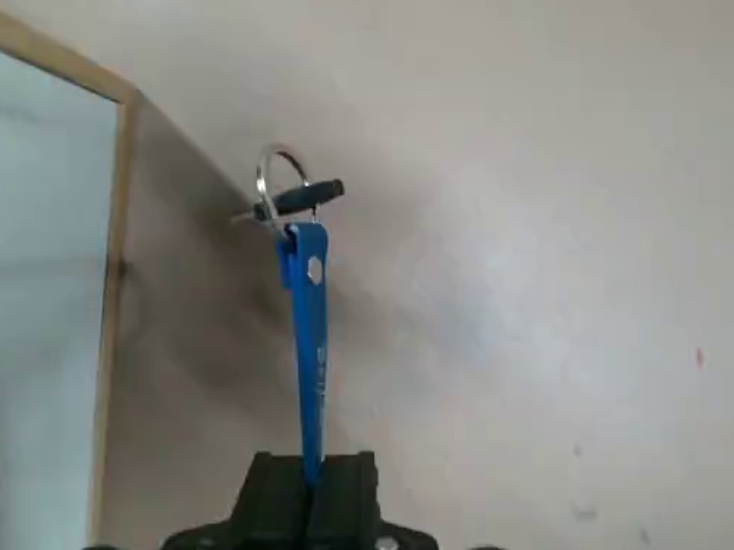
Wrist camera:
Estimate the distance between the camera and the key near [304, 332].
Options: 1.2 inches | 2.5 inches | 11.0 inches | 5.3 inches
5.3 inches
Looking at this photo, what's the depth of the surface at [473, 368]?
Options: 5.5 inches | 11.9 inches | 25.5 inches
11.9 inches
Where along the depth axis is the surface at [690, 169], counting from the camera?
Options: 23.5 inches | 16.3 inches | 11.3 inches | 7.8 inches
11.3 inches
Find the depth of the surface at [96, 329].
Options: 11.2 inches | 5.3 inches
11.2 inches
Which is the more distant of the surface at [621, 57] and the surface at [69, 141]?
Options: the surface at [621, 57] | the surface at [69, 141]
the surface at [621, 57]
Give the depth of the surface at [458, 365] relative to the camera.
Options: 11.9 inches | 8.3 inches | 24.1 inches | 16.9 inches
11.9 inches
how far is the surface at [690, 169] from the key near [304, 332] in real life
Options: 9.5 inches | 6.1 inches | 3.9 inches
9.5 inches
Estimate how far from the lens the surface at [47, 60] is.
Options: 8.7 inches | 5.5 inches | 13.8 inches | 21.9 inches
8.7 inches
